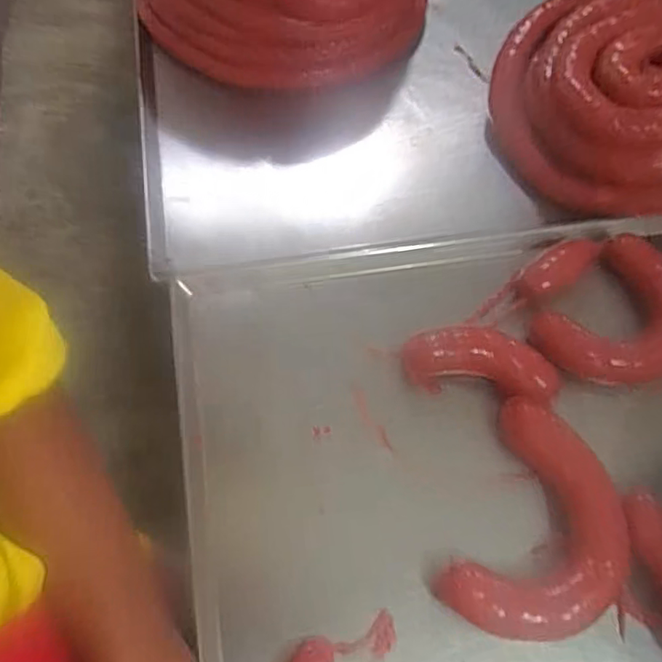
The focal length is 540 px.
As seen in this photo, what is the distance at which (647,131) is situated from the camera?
0.513m

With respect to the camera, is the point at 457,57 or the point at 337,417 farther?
the point at 457,57

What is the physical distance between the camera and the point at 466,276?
537mm

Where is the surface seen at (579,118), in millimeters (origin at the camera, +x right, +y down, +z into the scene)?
(243, -208, 532)

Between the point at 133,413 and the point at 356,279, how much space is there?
884 mm

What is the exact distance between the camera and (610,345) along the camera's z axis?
48.2 centimetres

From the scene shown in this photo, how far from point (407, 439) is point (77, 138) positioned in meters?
1.657

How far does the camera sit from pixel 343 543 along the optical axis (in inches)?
17.21

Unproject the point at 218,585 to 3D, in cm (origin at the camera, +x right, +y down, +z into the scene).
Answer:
(-8.7, 19.7, 42.0)

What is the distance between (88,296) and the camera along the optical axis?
1358 millimetres

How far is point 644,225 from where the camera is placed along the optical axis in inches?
21.97

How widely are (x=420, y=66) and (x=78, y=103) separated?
4.729 ft

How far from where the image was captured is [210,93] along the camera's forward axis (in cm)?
72.7

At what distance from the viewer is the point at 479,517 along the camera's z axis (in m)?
0.436

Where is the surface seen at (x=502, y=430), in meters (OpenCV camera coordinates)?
(0.145, 0.084, 0.459)

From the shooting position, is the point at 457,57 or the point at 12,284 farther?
the point at 457,57

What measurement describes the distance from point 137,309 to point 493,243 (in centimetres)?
103.4

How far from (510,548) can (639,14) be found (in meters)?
0.549

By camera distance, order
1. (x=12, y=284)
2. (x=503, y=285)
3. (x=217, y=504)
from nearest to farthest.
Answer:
(x=12, y=284)
(x=217, y=504)
(x=503, y=285)

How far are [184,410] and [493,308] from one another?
30.1 cm

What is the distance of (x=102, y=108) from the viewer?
1.708 m

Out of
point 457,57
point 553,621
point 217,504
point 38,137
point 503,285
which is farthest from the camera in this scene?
point 38,137

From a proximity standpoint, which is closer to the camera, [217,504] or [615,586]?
[615,586]
